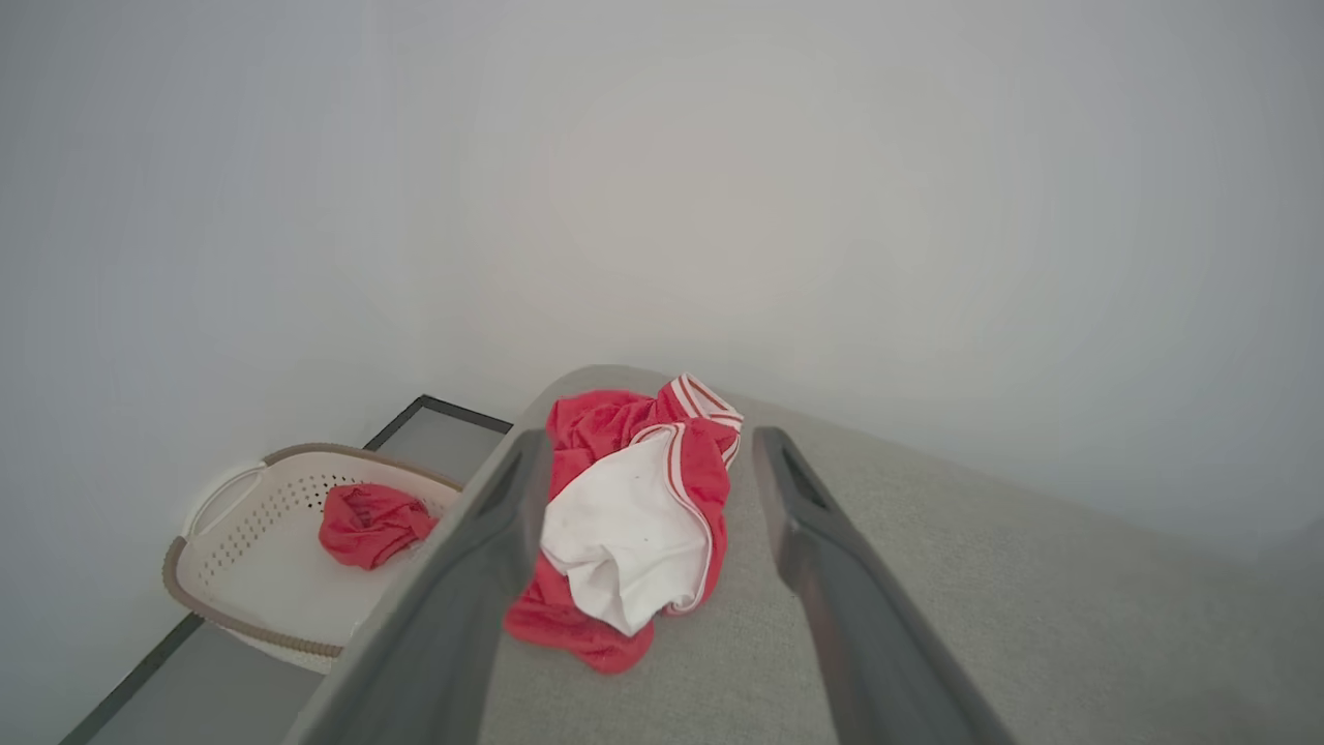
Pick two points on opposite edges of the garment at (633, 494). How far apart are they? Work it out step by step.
Physical size ≈ 20.2 cm
Edges: (597, 670), (654, 398)
Apparent size = √((654 − 597)² + (670 − 398)²) = 278 px
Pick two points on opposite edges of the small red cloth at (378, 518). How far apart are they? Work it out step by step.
Physical size ≈ 10.7 cm
Edges: (366, 569), (387, 486)
Apparent size = √((387 − 366)² + (569 − 486)²) = 86 px
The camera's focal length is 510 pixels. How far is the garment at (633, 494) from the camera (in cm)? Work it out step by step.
Depth = focal length × physical size ÷ apparent size = 510 × 20.2 ÷ 278 = 37.1 cm
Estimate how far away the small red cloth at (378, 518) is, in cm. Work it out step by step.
Depth = focal length × physical size ÷ apparent size = 510 × 10.7 ÷ 86 = 63.5 cm
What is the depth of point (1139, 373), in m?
0.573
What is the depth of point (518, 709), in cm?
29.1
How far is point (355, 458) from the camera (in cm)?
69.2
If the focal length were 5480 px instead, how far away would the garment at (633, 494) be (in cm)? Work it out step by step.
Depth = focal length × physical size ÷ apparent size = 5480 × 20.2 ÷ 278 = 398.2 cm
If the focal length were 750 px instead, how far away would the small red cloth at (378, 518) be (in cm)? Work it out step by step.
Depth = focal length × physical size ÷ apparent size = 750 × 10.7 ÷ 86 = 93.3 cm
